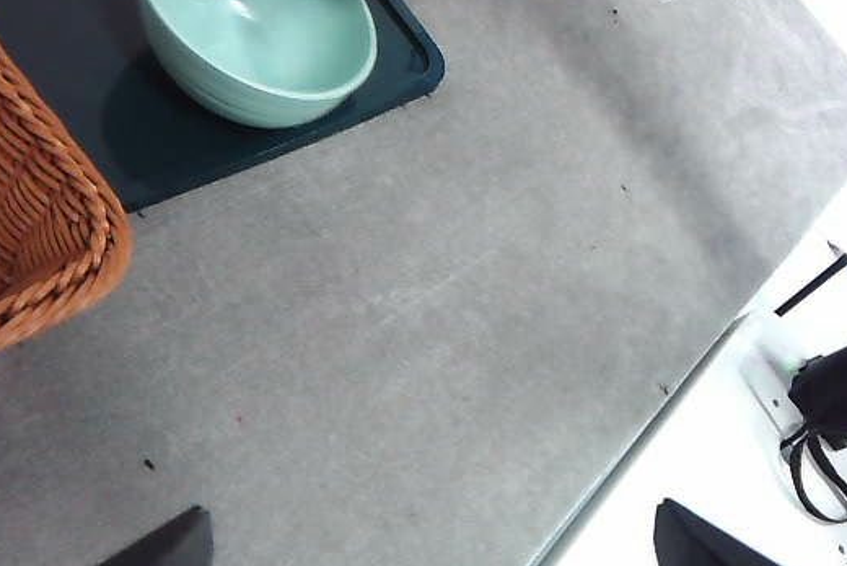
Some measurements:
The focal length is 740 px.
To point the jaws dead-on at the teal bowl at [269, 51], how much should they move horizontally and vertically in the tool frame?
9.7 centimeters left and 8.0 centimeters up.
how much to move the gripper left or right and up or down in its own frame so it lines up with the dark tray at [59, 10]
19.2 centimeters left and 9.8 centimeters up.
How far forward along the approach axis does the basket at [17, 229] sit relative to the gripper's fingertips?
Approximately 18.9 centimeters.
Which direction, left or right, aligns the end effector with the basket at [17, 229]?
Left.
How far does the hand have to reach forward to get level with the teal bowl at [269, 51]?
Approximately 35.5 centimeters.
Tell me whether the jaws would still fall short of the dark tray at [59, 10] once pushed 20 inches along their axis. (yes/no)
No.
